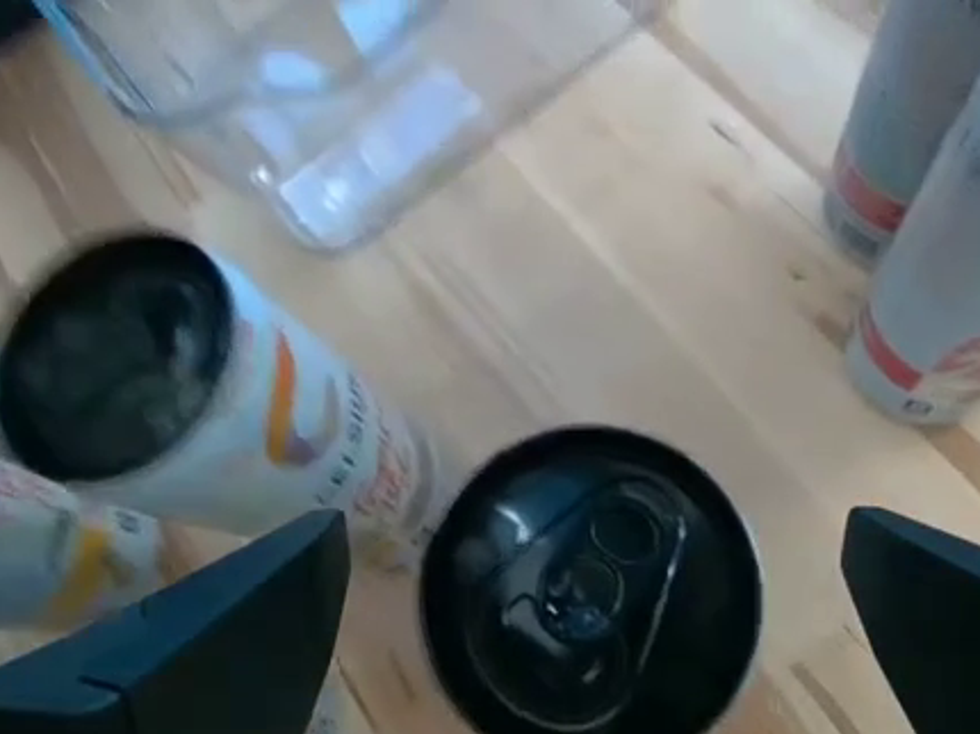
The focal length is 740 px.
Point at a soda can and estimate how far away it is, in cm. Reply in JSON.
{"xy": [181, 402], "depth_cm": 14.3}
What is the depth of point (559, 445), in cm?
12.6
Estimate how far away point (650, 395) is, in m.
0.29
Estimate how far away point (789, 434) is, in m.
0.27
